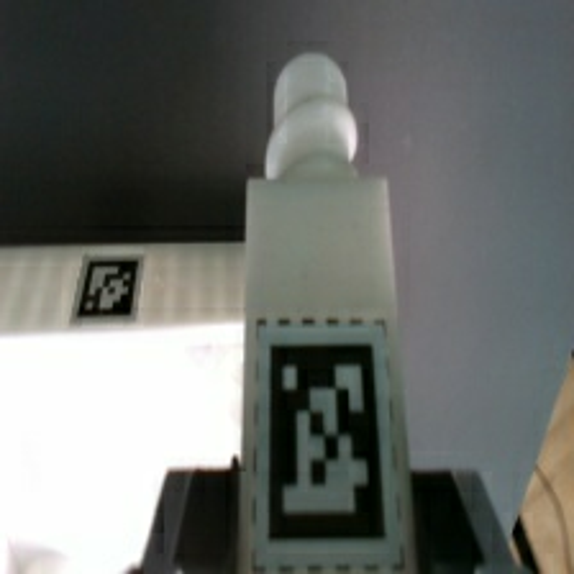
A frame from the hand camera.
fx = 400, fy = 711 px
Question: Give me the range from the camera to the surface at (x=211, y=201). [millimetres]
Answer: Estimated at 177 mm.

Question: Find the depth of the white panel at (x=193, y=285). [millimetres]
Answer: Depth: 173 mm.

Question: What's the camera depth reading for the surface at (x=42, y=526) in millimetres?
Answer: I'd estimate 232 mm.

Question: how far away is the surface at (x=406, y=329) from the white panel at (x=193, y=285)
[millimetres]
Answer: Somewhere around 117 mm.

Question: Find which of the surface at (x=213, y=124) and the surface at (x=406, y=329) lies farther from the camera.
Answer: The surface at (x=406, y=329) is the more distant one.

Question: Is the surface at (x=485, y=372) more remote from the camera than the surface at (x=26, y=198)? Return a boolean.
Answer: True

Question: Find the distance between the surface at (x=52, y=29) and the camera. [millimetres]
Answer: Estimated at 143 mm.

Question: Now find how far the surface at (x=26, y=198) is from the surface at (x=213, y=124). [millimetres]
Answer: About 77 mm, straight-line.

